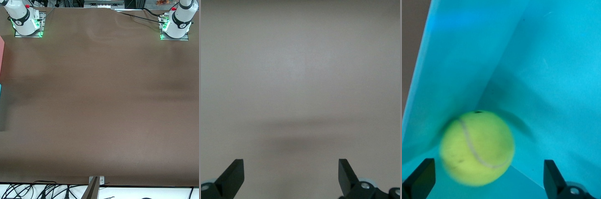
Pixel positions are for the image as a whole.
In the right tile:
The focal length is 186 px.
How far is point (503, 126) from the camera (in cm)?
16.7
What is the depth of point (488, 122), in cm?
16.1
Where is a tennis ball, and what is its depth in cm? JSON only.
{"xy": [476, 147], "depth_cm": 14.7}
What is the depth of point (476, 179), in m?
0.149
